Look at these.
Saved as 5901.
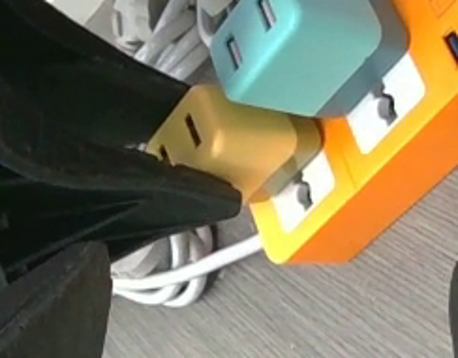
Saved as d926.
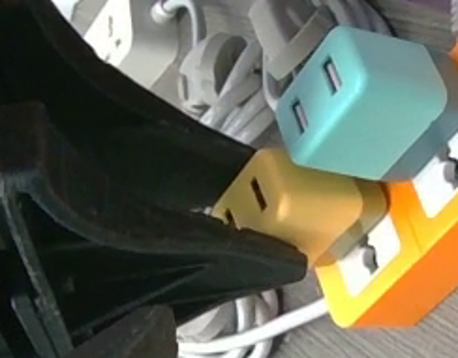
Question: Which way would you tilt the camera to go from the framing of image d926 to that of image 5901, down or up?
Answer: down

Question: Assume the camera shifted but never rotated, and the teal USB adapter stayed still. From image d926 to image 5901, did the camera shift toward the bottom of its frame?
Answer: yes

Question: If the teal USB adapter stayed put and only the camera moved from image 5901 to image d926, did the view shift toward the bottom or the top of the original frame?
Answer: the top

